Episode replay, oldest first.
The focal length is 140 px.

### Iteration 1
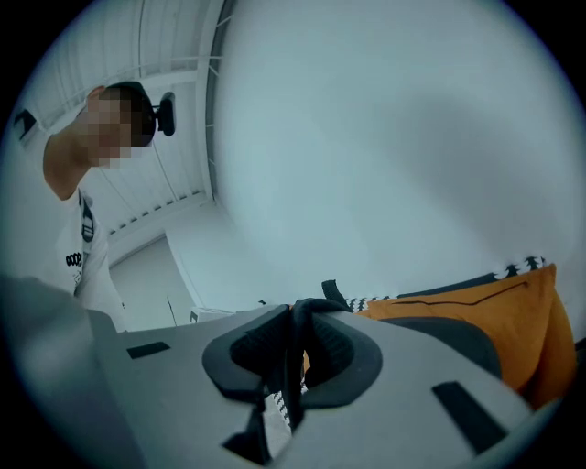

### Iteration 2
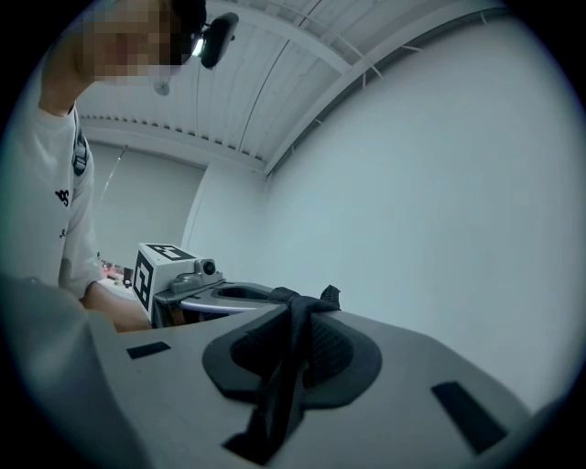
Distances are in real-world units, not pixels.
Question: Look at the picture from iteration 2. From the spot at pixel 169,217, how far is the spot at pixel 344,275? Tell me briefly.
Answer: ~8.6 feet

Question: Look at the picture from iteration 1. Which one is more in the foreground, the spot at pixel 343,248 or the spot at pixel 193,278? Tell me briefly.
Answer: Should be the spot at pixel 343,248.

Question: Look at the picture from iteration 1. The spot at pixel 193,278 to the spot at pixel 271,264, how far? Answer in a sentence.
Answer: It's about 4.5 feet.

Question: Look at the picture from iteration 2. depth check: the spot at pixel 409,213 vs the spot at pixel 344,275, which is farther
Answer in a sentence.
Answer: It's the spot at pixel 344,275.

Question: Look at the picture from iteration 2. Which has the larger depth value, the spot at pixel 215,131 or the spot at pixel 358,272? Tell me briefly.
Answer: Looks like the spot at pixel 215,131.

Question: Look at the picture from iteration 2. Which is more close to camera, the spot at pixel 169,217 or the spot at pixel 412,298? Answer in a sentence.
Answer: The nearer one is the spot at pixel 412,298.

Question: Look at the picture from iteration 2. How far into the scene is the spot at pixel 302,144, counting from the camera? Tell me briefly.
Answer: Somewhere near 5.5 feet.

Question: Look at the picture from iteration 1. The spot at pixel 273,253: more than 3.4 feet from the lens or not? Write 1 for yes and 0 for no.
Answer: 1

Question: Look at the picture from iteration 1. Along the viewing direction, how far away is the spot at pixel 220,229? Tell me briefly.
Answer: 7.4 feet, roughly.

